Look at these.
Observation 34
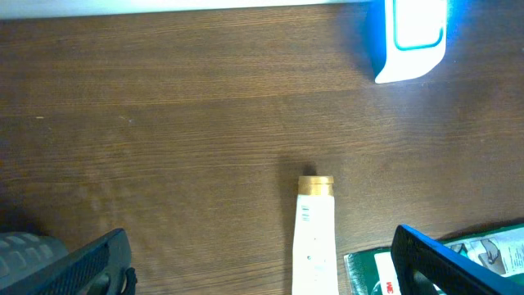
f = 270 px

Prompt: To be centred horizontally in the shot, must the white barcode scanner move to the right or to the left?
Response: Left

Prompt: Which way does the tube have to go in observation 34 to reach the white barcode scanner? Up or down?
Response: Up

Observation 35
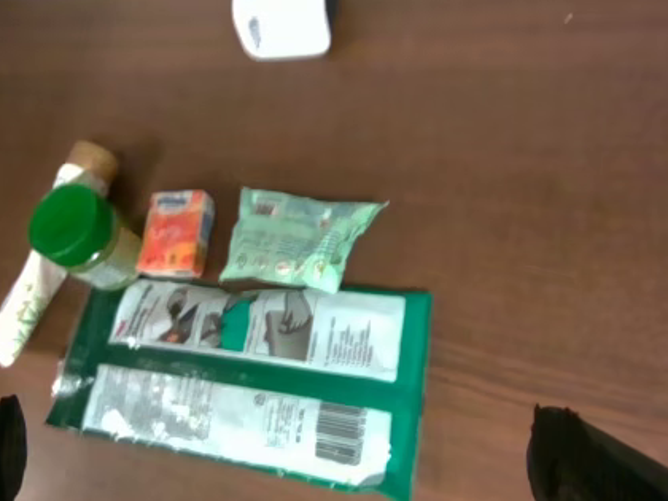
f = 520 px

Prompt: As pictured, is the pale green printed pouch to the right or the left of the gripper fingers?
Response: Right

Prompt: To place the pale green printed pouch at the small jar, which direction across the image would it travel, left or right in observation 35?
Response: Left

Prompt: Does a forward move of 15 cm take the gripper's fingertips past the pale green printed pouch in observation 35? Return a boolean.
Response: False

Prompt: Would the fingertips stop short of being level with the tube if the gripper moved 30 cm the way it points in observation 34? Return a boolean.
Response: False

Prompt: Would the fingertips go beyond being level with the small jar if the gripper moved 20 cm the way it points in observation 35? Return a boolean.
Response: False

